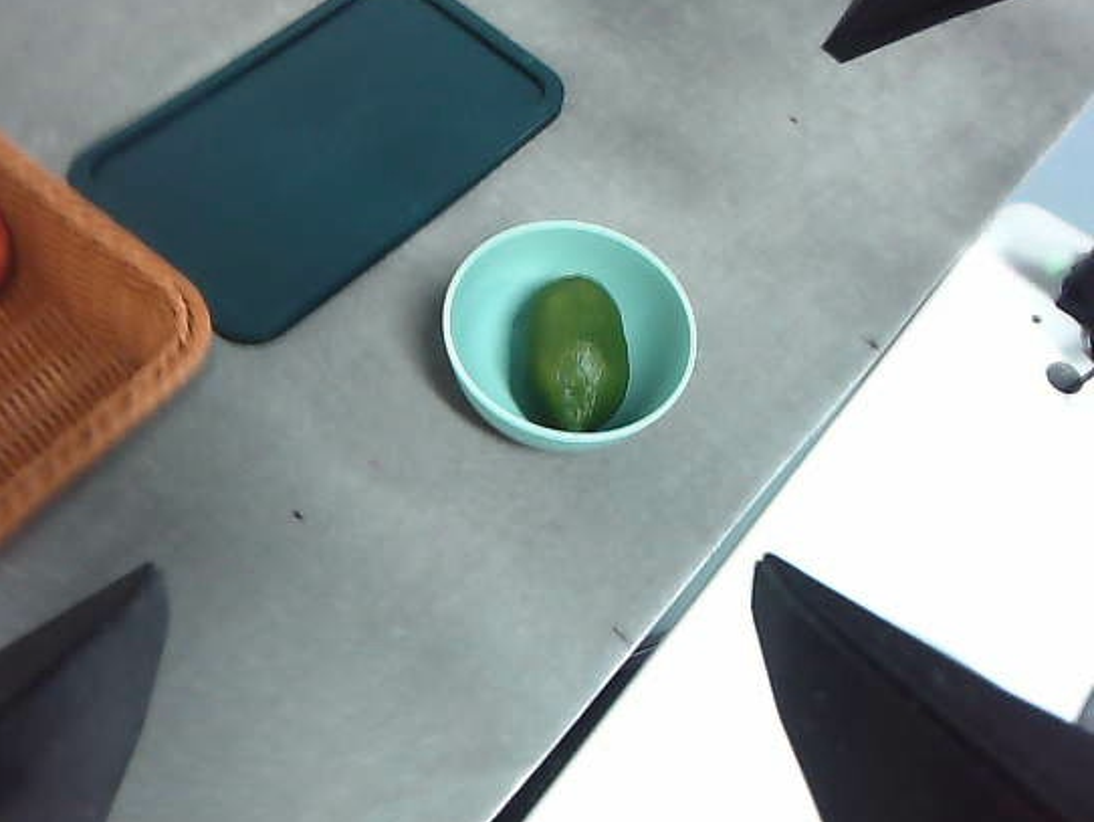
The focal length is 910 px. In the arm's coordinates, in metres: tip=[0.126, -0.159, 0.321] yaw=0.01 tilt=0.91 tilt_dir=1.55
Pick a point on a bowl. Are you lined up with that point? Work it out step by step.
Bowl: pixel (495, 295)
Spot straight below the gripper: (442, 818)
Gap right in the picture ≈ 0.025 m
Gap up in the picture ≈ 0.237 m
Picture right, in the arm's axes = (cos(yaw), sin(yaw)) = (cos(0.01), sin(0.01)) = (1.000, 0.010)
Picture up, in the arm's axes = (-sin(yaw), cos(yaw)) = (-0.010, 1.000)
Move = gap right · picture right + gap up · picture up = 0.025 · (1.000, 0.010) + 0.237 · (-0.010, 1.000) = (0.023, 0.237) m
Goal = tip + move = (0.126, -0.159) + (0.023, 0.237) = (0.149, 0.078) m
Length of the move = √(0.023² + 0.237²) = 0.238 m
Lined up (within 0.02 m)? 0.238 ≥ 0.02, so no
